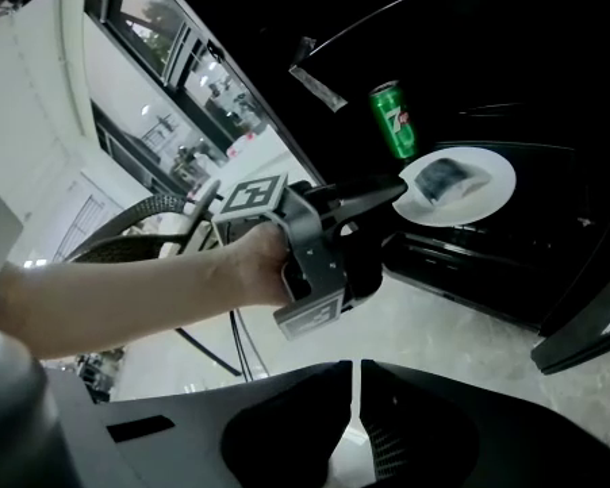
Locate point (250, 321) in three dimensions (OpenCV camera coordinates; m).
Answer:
(-0.214, 0.288, 0.762)

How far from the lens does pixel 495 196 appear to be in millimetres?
147

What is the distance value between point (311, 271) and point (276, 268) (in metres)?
0.032

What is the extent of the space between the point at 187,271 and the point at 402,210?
212mm

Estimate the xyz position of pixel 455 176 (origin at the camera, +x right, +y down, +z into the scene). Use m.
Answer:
(0.155, -0.078, 0.177)

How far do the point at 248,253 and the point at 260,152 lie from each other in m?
0.882

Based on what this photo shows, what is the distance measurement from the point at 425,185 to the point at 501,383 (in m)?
0.355

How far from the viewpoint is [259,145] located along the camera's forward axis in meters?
0.950

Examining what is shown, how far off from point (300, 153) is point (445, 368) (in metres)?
0.433

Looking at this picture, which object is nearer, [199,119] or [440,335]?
[440,335]

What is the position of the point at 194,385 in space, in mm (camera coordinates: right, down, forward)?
(-544, 622, 799)

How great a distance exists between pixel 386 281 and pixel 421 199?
320 millimetres

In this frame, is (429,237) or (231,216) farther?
(429,237)

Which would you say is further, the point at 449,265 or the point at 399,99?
the point at 449,265

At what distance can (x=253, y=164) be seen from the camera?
97.2 centimetres

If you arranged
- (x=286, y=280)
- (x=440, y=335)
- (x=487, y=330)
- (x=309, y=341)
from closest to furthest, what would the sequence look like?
(x=286, y=280), (x=487, y=330), (x=440, y=335), (x=309, y=341)

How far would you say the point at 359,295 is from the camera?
0.183 meters

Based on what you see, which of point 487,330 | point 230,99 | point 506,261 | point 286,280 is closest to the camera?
point 286,280

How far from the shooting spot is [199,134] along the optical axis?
4.304 feet

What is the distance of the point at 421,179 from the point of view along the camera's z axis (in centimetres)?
19.3

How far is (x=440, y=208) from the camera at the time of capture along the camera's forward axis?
0.179 m

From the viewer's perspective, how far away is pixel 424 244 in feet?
1.068

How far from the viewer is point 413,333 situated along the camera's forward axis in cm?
35.6
